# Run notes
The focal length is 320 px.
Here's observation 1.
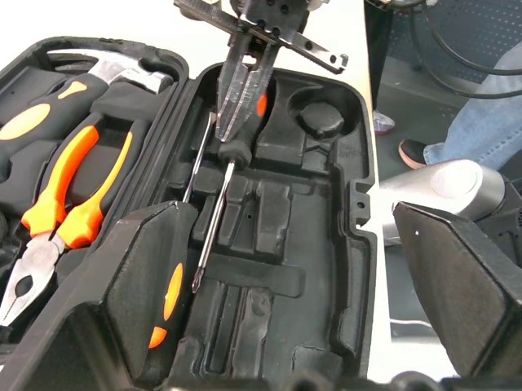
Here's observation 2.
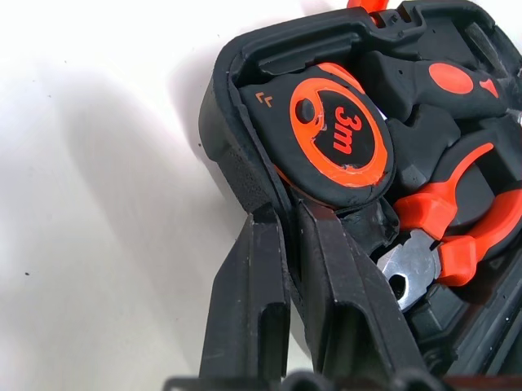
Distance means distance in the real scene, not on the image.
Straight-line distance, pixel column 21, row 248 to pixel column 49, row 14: 85 millimetres.
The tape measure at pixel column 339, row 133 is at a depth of 112 millimetres.
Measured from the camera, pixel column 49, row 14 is 116 millimetres away.
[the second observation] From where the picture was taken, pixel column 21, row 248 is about 94 millimetres away.
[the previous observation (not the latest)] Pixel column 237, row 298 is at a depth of 182 millimetres.
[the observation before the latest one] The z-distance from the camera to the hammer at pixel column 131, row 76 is 264 millimetres.
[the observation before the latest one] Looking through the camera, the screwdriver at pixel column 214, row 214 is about 201 millimetres away.
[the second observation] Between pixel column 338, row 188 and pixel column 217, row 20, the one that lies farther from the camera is pixel column 217, row 20.
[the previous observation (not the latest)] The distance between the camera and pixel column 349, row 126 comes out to 257 millimetres.
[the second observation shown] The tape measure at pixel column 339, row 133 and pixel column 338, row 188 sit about 21 millimetres from each other.
